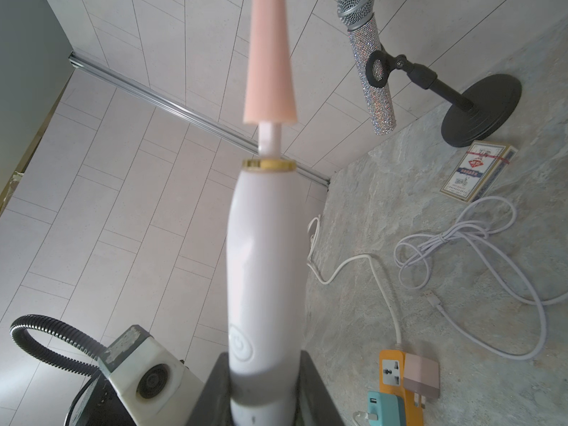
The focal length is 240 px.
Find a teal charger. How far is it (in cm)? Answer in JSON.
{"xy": [384, 408], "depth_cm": 33.1}
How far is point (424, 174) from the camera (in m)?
0.493
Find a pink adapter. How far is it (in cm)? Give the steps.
Position in the image: (420, 375)
Edge pixels: (404, 374), (439, 377)
Span in the image = sqrt((439 - 404)**2 + (377 - 374)**2) = 35 px
True span ~ 4.8 cm
Depth = focal length * true span / span in the image = 240 * 4.8 / 35 = 32.9 cm
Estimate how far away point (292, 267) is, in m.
0.066
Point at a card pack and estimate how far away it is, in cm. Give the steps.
Position in the image: (473, 171)
Edge pixels: (462, 159), (493, 180)
Span in the image = sqrt((493 - 462)**2 + (180 - 159)**2) = 37 px
True span ~ 5.7 cm
Depth = focal length * true span / span in the image = 240 * 5.7 / 37 = 37.0 cm
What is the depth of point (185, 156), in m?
0.846
